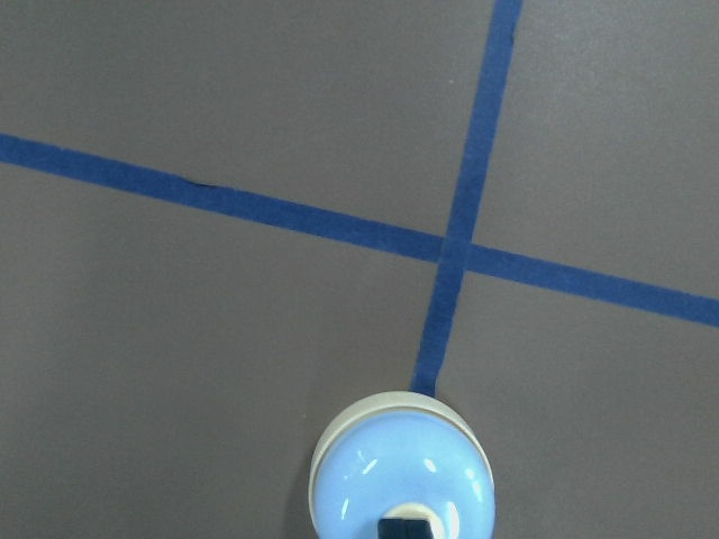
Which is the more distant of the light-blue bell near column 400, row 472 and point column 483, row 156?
point column 483, row 156
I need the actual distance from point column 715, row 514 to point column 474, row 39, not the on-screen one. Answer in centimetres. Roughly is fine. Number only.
20
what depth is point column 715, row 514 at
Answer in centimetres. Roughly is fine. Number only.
19
